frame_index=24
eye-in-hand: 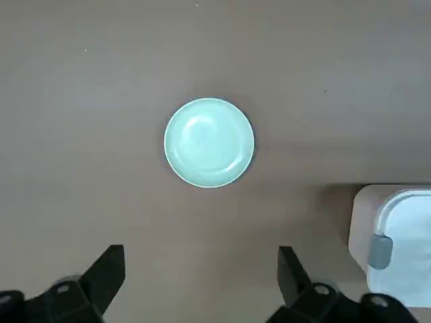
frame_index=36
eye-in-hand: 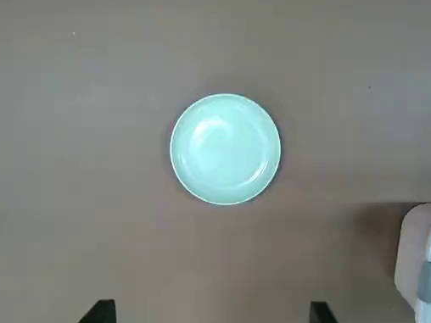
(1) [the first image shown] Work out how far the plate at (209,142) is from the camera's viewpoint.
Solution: 59.4 cm.
